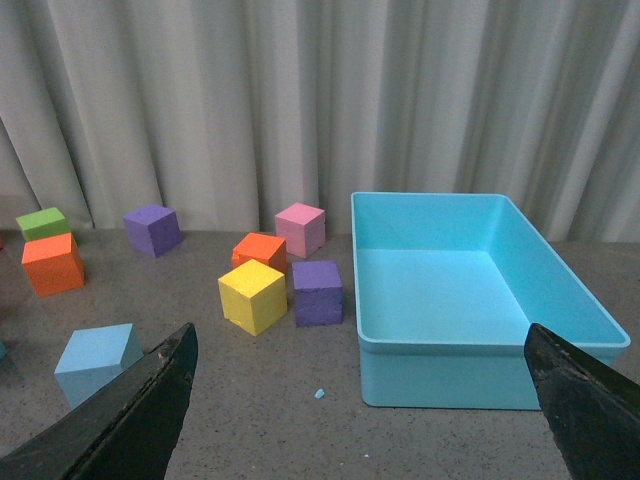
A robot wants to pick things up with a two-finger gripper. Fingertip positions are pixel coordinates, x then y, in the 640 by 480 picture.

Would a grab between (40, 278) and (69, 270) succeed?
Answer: No

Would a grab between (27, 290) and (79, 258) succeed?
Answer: No

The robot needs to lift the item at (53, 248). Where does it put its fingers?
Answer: [[23, 272], [87, 257]]

